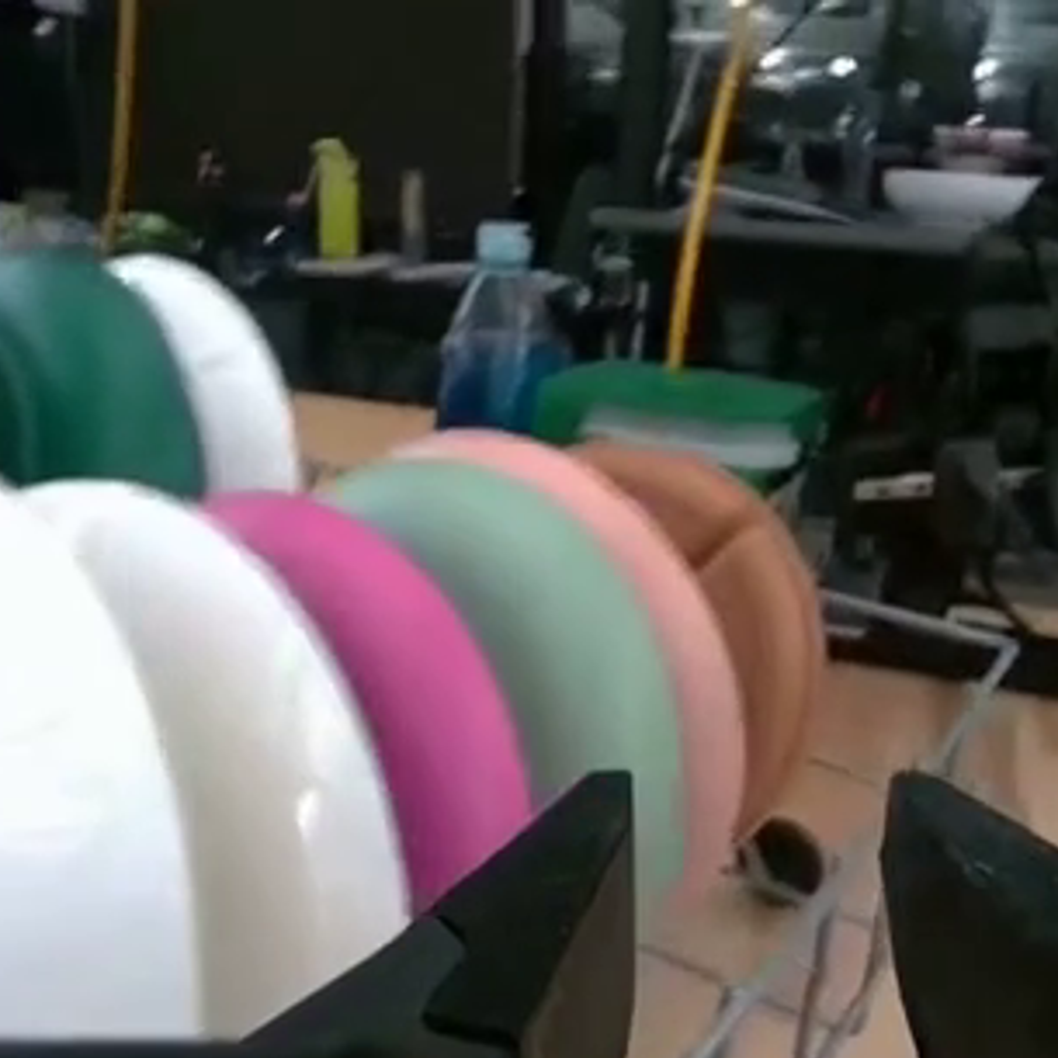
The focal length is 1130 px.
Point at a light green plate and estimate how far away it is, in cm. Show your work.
Pixel: (501, 542)
Edges: (423, 461), (682, 835)
Apparent size = sqrt((682 - 423)^2 + (835 - 461)^2) = 455 px
Actual size: about 14.1 cm
Distance = focal length * actual size / apparent size = 1130 * 14.1 / 455 = 35.0 cm
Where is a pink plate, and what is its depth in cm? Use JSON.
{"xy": [431, 698], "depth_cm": 26.1}
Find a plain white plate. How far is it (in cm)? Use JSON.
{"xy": [268, 747], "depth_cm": 20.4}
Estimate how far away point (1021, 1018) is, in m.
0.075
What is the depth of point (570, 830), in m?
0.090
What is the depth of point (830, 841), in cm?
58.8
